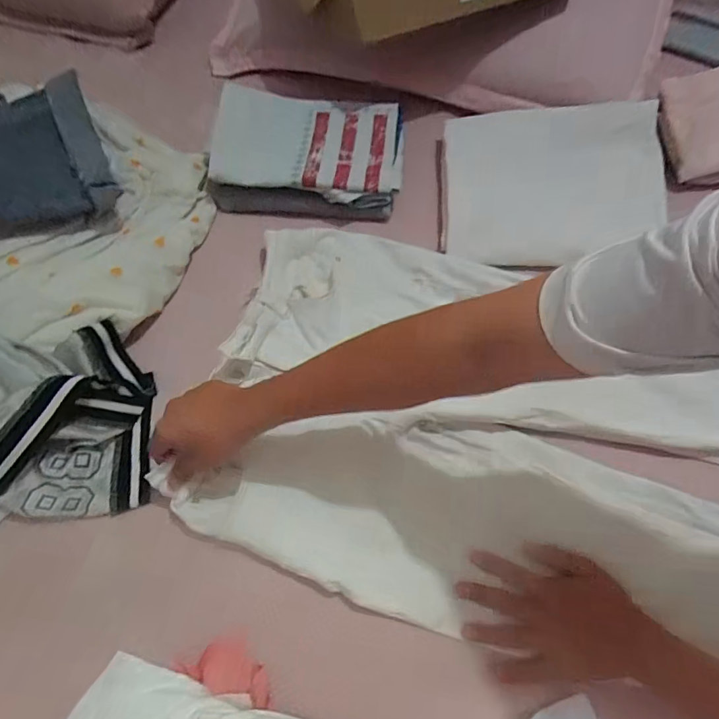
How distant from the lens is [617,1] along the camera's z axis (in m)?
0.65

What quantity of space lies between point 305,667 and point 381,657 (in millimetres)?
73

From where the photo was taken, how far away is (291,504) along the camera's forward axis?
466 millimetres

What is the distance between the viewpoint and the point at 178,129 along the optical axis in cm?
103.7

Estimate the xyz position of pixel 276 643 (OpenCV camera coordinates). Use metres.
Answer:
(-0.081, 0.274, 0.432)

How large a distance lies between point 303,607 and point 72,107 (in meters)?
0.70

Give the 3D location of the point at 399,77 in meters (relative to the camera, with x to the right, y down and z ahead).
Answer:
(0.065, -0.460, 0.729)

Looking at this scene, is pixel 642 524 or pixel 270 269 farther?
pixel 270 269

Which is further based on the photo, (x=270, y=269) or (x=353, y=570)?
(x=270, y=269)

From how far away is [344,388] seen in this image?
34.2 cm

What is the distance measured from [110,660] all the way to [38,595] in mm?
114

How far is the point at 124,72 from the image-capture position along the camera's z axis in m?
0.94

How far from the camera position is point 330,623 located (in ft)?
1.43

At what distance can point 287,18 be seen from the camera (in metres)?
0.73

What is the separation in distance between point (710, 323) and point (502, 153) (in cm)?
51.8

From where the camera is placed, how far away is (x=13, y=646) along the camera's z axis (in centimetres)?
45.6

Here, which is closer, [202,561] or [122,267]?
[202,561]

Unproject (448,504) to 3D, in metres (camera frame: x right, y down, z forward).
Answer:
(0.098, 0.158, 0.488)

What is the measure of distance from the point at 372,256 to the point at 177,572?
17.22 inches

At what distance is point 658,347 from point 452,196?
1.709 ft

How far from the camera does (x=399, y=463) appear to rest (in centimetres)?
50.1

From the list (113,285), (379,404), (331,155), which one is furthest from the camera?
(331,155)

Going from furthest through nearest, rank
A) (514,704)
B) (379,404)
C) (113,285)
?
(113,285)
(514,704)
(379,404)
